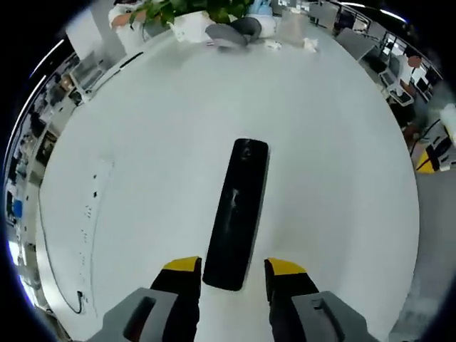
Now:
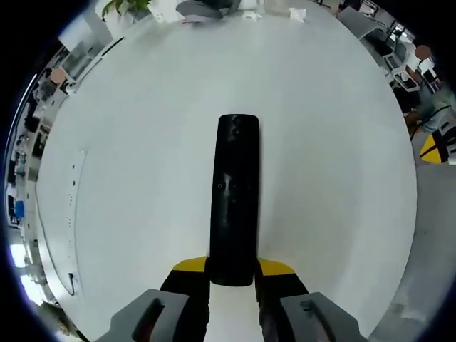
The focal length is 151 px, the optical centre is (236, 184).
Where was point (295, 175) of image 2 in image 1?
[332, 193]
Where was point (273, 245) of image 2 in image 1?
[321, 250]
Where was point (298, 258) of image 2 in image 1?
[339, 259]
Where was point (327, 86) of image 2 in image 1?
[345, 118]
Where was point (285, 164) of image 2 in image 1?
[325, 184]
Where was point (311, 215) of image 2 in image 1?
[345, 223]
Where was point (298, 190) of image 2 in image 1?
[335, 205]
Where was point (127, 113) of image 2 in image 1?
[169, 129]
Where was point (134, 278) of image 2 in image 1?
hidden
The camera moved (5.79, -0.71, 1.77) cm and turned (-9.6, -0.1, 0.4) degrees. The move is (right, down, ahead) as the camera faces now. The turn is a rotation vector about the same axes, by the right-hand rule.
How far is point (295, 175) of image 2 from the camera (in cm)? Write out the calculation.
In image 1: (332, 193)
Lens distortion: too large to triangulate
Depth by eye: about 12.9 cm
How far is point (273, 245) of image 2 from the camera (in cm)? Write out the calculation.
In image 1: (321, 250)
Lens distortion: too large to triangulate
Depth by eye: about 12.1 cm
